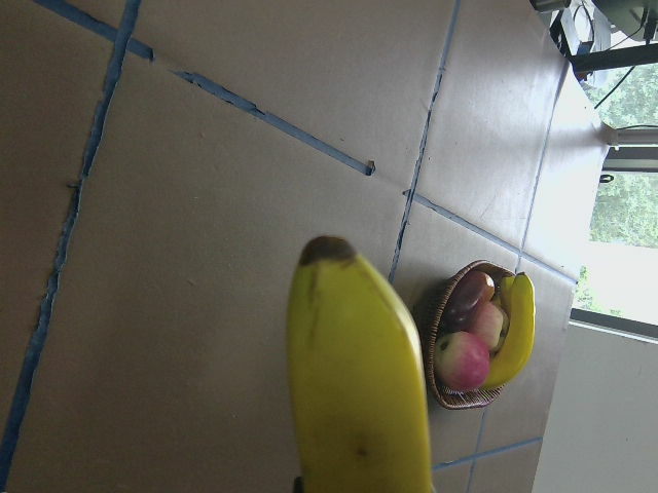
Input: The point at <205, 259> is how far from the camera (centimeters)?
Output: 41.8
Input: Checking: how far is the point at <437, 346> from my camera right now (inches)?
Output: 26.7
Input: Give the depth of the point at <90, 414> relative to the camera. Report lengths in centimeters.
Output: 36.4
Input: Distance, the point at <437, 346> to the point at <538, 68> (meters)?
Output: 0.552
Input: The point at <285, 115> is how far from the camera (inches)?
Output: 18.1
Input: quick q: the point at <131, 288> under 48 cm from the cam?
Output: Yes.
